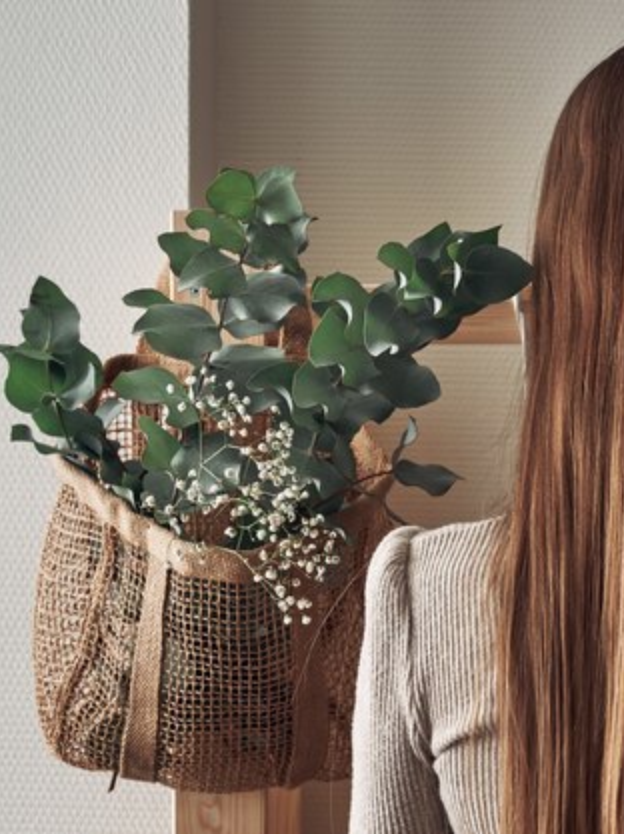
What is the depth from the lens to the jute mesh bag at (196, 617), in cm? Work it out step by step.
Edges: (364, 433), (62, 760)
Physical size across the line of sight ≈ 34.6 cm
Apparent size = sqrt((364 - 62)^2 + (760 - 433)^2) = 445 px
Focal length ≈ 1490 px
Distance from the camera = focal length * physical size / apparent size = 1490 * 34.6 / 445 = 115.9 cm
